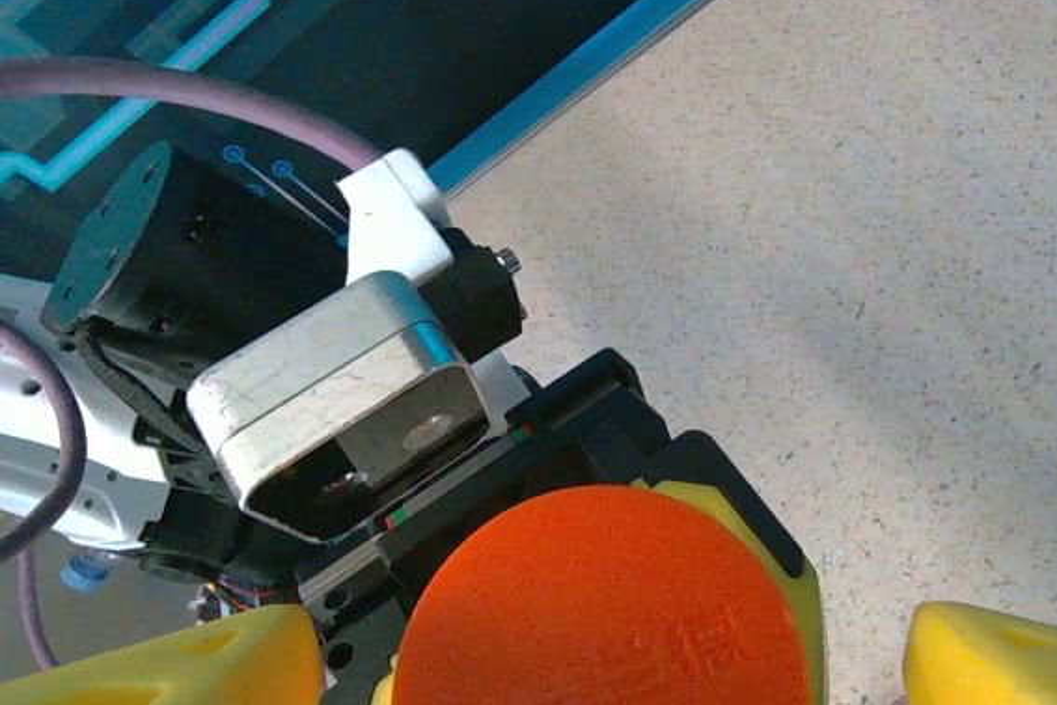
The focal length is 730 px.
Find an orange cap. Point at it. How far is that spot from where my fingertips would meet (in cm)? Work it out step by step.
Where the fingertips would meet: at (610, 640), depth ~ 9.3 cm
Orange cap: at (603, 655), depth ~ 8.4 cm
Ahead = object depth - fingertip depth = 8.4 - 9.3 = -0.9 cm
Right of the fingertips ~ -0.1 cm
Down from the fingertips ~ -0.2 cm
Straight-line distance = sqrt(ahead**2 + right**2 + down**2) = sqrt((-0.9)**2 + (-0.1)**2 + (-0.2)**2) = 0.9 cm
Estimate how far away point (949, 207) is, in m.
0.460
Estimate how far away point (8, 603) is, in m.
0.562
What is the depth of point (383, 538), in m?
0.165
